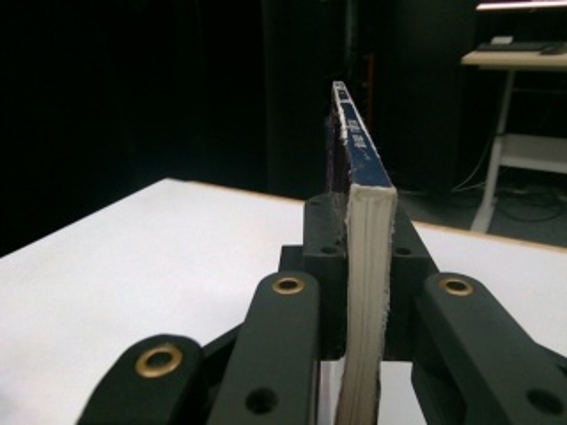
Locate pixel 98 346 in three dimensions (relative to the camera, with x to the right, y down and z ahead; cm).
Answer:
(-16.1, 11.7, 34.9)

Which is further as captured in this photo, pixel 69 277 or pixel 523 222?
pixel 523 222

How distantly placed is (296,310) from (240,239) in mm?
419

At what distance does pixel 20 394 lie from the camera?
314 mm

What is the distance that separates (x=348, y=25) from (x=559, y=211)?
51.11 inches

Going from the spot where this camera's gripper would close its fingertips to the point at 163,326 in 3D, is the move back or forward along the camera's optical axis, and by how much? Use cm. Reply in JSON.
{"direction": "forward", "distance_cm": 24.9}

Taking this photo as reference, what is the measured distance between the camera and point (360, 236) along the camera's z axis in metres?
0.069

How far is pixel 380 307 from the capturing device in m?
0.071

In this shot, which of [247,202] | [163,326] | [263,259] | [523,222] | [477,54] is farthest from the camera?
[523,222]

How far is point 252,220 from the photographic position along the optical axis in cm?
52.1

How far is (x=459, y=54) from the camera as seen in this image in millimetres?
1365

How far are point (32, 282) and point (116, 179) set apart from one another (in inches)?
31.40

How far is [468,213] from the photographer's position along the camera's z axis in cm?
170.1

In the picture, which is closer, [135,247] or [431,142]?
[135,247]

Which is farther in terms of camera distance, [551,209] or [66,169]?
[551,209]

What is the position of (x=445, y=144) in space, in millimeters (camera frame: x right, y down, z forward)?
(674, -284, 1541)

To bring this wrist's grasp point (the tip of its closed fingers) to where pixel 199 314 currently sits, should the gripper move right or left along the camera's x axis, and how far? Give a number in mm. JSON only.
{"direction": "left", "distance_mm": 97}

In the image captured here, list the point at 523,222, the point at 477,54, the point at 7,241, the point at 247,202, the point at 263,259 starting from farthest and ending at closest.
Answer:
the point at 523,222, the point at 477,54, the point at 7,241, the point at 247,202, the point at 263,259

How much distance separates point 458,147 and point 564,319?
4.360 feet

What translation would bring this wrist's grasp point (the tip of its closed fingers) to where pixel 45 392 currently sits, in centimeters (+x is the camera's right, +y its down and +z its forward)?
(-20.2, 13.0, 20.1)

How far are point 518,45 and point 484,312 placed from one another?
162.5cm

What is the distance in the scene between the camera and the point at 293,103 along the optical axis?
1.497m

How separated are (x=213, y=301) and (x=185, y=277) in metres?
0.058

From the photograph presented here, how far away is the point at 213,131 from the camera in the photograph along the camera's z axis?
1393 mm

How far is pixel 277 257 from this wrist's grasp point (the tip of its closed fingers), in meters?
0.331

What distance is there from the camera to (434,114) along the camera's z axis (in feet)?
5.103

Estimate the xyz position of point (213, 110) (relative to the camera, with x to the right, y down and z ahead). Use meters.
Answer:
(-0.240, -0.356, 1.367)
